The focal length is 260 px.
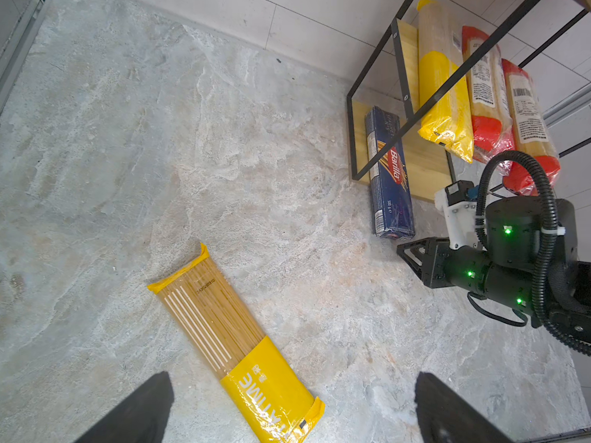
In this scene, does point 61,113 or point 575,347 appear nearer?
point 575,347

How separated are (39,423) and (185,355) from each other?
0.147 metres

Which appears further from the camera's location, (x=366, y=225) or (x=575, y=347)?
(x=366, y=225)

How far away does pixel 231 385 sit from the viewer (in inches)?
12.51

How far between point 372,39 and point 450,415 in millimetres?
697

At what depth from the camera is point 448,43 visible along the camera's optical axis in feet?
1.453

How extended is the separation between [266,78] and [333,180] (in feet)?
0.795

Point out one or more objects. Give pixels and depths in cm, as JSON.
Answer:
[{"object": "yellow pack", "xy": [231, 343], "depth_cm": 33.1}]

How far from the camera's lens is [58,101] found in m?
0.381

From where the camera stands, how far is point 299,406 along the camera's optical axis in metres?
0.333

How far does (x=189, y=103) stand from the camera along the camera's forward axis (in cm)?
45.6

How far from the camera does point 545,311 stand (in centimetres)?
24.9

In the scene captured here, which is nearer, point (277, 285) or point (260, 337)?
point (260, 337)

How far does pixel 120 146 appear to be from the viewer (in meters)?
0.390

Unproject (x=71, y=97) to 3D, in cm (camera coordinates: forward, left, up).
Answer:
(38.9, 32.8, 17.0)

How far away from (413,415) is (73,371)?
479 mm

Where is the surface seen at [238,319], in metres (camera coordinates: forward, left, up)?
(0.345, 0.076, -0.123)

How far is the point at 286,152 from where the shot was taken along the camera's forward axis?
0.501 m
